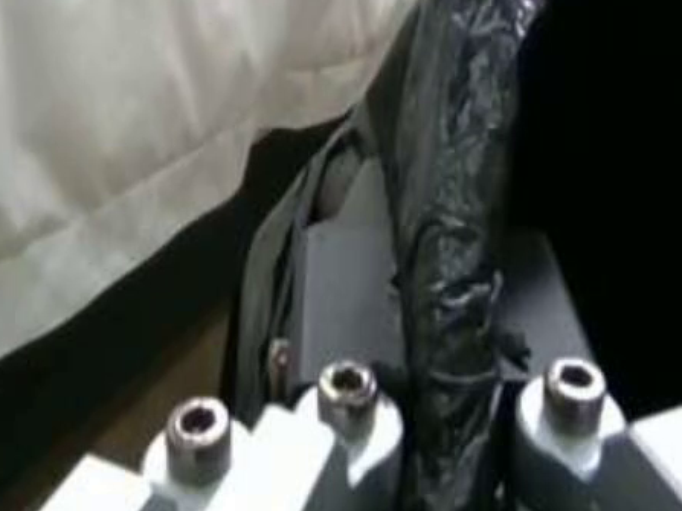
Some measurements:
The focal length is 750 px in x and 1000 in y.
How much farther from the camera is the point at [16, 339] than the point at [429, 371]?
I'd say 0.255 m.

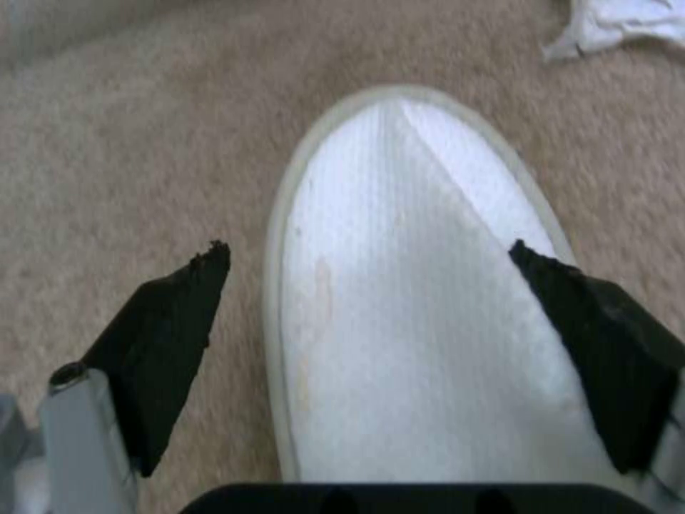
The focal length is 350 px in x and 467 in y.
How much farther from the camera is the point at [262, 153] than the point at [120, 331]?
I'd say 0.119 m.

